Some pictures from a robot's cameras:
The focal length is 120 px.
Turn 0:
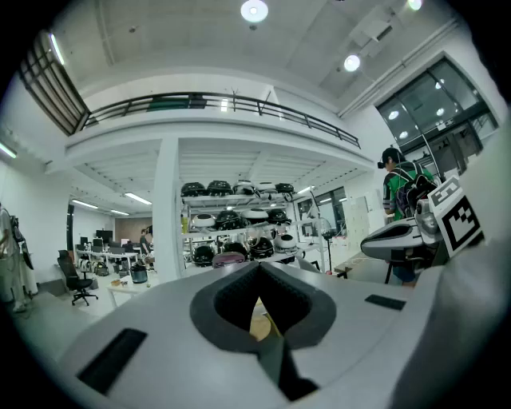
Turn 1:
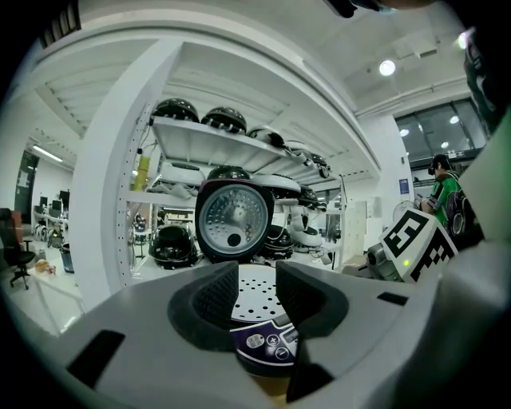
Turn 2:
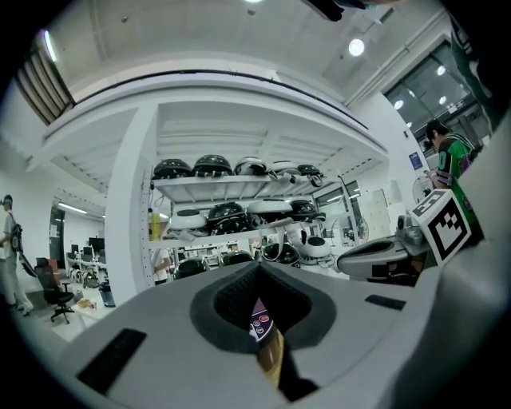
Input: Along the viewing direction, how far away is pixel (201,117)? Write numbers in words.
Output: one hundred five centimetres
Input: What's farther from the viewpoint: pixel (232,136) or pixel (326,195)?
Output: pixel (326,195)
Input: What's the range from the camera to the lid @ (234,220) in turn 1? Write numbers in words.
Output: thirty-nine centimetres
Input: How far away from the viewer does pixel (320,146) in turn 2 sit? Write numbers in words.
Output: two hundred twenty-one centimetres
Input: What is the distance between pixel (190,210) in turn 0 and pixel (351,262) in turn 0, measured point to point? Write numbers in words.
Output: three hundred seventy-six centimetres
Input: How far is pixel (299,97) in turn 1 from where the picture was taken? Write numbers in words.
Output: one hundred two centimetres
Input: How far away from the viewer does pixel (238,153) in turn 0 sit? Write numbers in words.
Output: two hundred twenty-six centimetres
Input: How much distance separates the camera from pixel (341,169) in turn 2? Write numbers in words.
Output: three hundred forty-eight centimetres
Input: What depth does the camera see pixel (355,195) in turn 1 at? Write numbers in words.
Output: three hundred forty-eight centimetres
